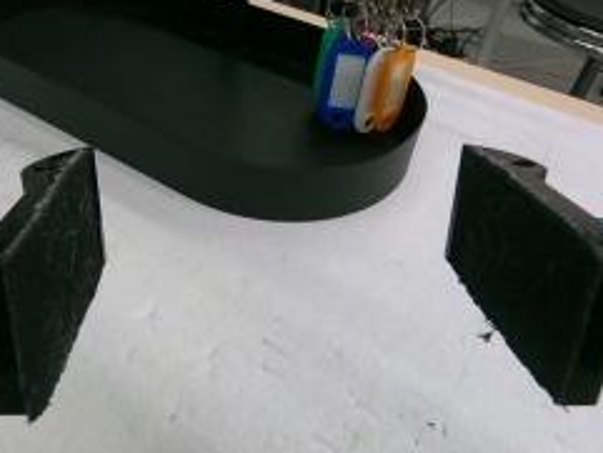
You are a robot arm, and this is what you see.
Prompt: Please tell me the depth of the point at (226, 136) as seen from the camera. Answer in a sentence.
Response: I'd estimate 290 millimetres.

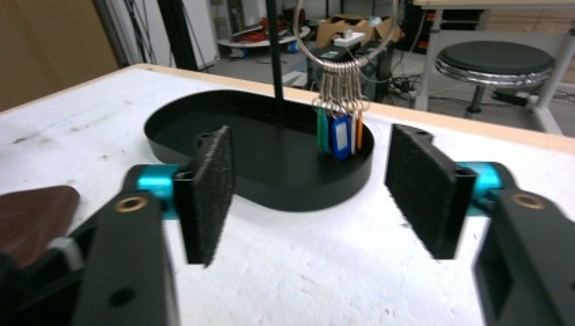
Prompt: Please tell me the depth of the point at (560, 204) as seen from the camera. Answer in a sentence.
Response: I'd estimate 257 millimetres.

